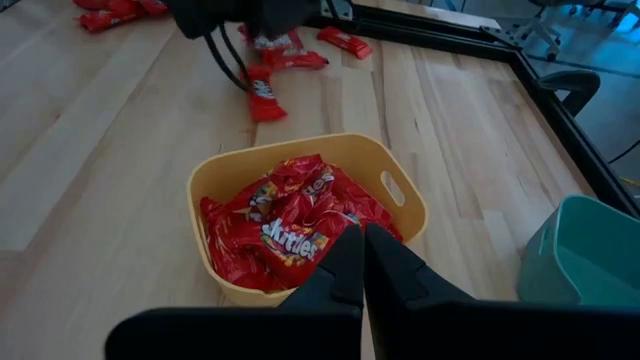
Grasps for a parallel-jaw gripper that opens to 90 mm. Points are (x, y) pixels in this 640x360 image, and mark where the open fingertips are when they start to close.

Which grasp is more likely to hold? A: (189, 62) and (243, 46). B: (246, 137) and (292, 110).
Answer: A

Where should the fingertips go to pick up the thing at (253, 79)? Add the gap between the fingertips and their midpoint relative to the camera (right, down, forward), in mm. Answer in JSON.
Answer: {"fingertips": [[205, 46], [280, 67]], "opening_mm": 88, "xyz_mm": [-90, -140, 364]}

